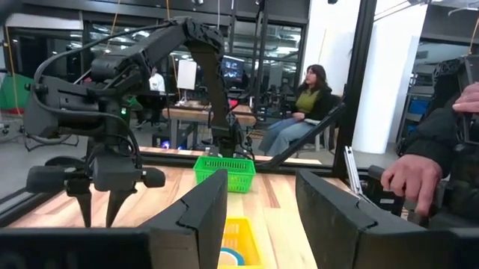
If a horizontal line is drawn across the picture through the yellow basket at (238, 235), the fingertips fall above it.
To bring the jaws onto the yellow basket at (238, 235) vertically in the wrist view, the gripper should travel 22.8 centimeters down.
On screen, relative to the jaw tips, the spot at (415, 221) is lower.
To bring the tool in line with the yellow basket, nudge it left.
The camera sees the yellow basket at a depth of 39.0 centimeters.
